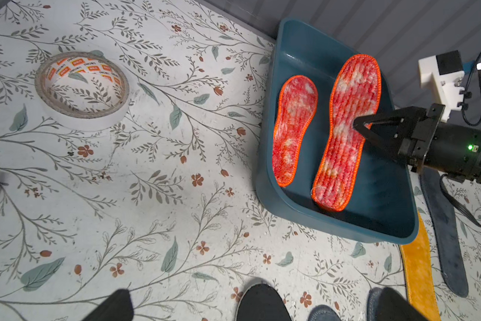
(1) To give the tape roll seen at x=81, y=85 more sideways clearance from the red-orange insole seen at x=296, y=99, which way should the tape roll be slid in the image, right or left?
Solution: left
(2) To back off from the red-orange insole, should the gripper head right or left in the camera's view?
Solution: left
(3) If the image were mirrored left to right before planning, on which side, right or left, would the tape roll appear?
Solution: right
